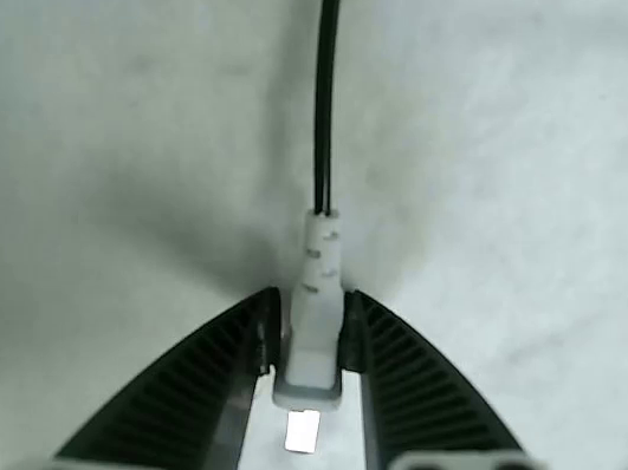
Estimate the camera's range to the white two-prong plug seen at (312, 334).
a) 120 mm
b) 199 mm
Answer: a
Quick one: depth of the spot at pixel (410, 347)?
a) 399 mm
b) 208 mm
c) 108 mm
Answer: c
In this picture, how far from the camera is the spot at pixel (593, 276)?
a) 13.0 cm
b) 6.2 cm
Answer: a
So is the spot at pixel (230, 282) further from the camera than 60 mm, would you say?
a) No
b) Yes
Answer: b
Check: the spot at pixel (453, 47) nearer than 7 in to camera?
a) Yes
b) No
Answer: a
